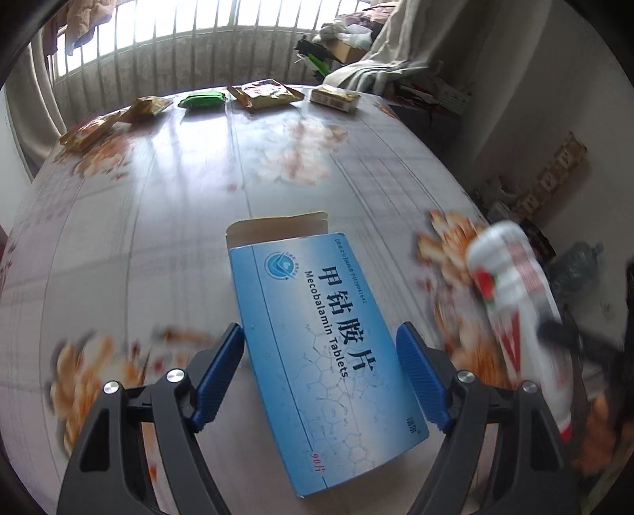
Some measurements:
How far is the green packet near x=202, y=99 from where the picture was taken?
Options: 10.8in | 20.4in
10.8in
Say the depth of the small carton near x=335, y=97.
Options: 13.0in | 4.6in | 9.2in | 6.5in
13.0in
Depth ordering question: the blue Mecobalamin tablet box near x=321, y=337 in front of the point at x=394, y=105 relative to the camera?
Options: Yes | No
Yes
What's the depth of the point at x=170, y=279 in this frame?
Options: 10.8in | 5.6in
5.6in
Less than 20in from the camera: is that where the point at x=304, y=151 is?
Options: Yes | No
Yes
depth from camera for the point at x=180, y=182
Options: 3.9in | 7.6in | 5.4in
7.6in
